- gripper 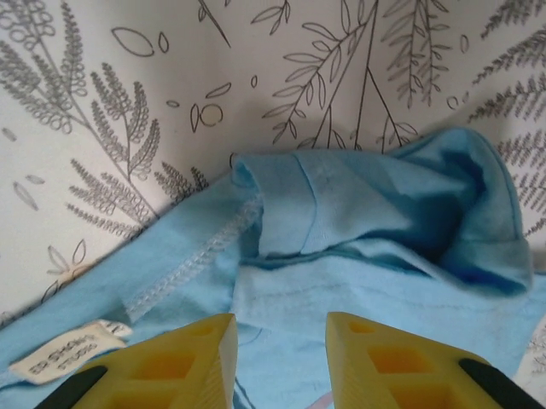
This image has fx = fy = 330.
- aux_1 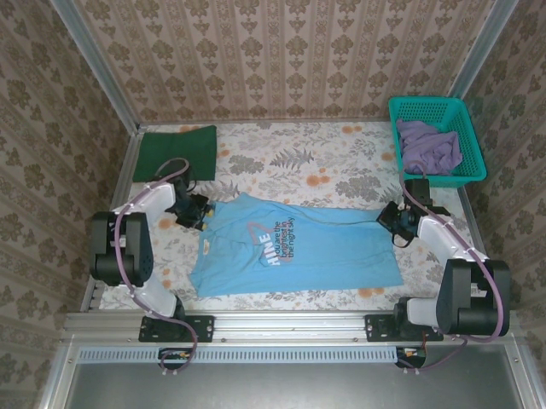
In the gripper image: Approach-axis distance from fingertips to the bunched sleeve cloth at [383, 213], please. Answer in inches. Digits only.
1.1

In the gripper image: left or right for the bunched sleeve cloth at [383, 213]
right

